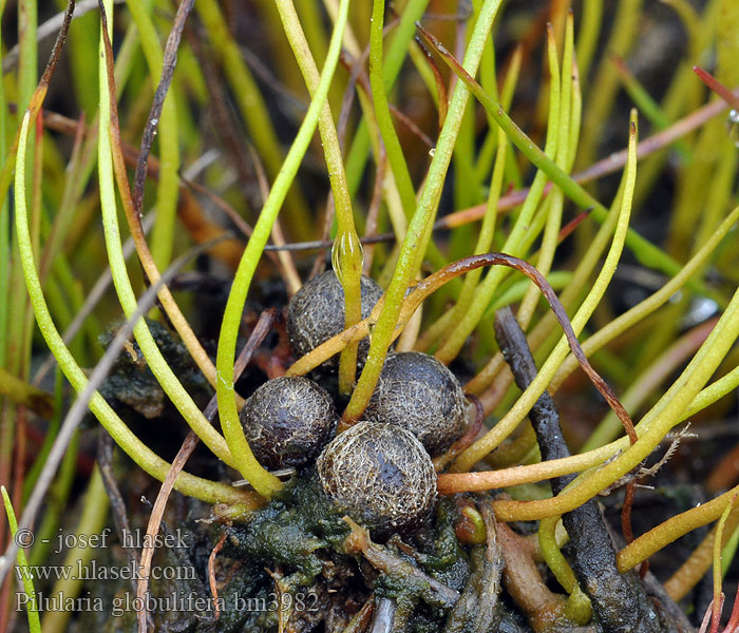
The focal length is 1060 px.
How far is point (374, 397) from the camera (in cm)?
2.9
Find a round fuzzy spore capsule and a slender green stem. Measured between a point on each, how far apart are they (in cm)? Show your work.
Round fuzzy spore capsule: at (379, 477), depth ≈ 2.7 cm
Slender green stem: at (78, 373), depth ≈ 2.8 cm
Difference across the image ≈ 0.8 cm
Depth difference = 2.8 - 2.7 = 0.1 cm
Distance = √(difference across the image² + depth difference²) = √(0.8² + 0.1²) = 0.8 cm
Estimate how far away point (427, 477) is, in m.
0.027
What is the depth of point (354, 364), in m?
0.029
